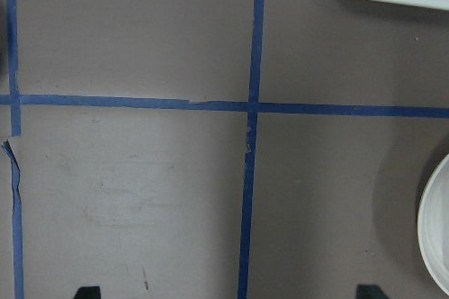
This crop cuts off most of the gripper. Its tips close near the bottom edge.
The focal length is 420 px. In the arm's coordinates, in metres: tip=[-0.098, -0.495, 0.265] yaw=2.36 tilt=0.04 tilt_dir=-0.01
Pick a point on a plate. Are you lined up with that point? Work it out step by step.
Plate: pixel (438, 212)
Where the gripper would land: (212, 166)
Offset right in the picture ≈ 0.230 m
Offset up in the picture ≈ -0.047 m
Picture right, in the arm's axes = (cos(yaw), sin(yaw)) = (cos(2.36), sin(2.36)) = (-0.710, 0.704)
Picture up, in the arm's axes = (-sin(yaw), cos(yaw)) = (-0.704, -0.710)
Move = offset right × picture right + offset up × picture up = 0.230 × (-0.710, 0.704) + (-0.047) × (-0.704, -0.710) = (-0.130, 0.195) m
Target = tip + move = (-0.098, -0.495) + (-0.130, 0.195) = (-0.228, -0.300) m
Length of the move = √((-0.130)² + 0.195²) = 0.234 m
Lined up (within 0.02 m)? 0.234 ≥ 0.02, so no
